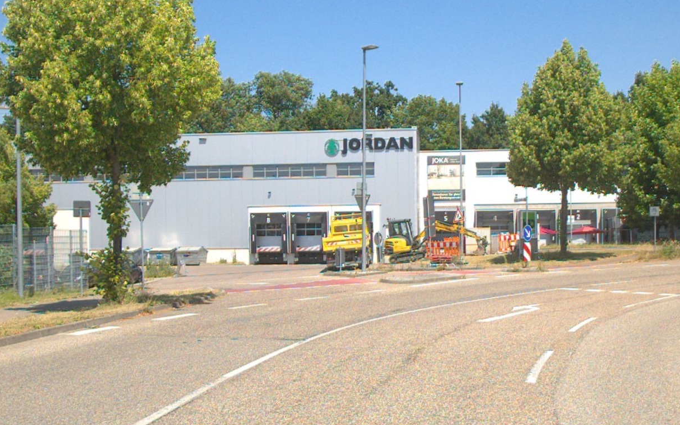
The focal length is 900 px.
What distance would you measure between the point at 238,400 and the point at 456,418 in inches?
86.7

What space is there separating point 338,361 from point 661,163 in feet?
156

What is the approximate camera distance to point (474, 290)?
82.9 ft

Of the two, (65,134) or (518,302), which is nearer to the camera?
(65,134)

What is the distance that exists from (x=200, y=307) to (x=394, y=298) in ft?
16.9

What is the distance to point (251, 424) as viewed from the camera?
24.6 feet

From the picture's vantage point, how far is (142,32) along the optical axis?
764 inches

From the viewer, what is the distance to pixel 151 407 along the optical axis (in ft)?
27.1

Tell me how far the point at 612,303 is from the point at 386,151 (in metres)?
59.4

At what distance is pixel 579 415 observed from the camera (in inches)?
308

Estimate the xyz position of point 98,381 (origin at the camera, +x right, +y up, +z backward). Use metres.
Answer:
(-2.61, -1.74, -9.80)

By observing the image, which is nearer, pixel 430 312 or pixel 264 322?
pixel 264 322

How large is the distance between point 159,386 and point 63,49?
10913 millimetres

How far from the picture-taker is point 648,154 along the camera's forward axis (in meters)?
53.4

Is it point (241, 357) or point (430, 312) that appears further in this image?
point (430, 312)

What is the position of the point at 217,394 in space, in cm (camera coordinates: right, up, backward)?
(-122, -173, -898)

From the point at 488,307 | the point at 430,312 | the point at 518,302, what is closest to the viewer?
the point at 430,312

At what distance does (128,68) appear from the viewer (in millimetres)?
20830

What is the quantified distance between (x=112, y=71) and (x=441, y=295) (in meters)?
10.0

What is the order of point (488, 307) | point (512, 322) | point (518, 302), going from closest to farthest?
point (512, 322) < point (488, 307) < point (518, 302)

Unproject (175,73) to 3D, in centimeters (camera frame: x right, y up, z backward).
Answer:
(-324, 261, -1805)

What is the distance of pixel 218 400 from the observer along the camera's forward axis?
8.61m

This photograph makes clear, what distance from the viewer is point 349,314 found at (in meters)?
18.4
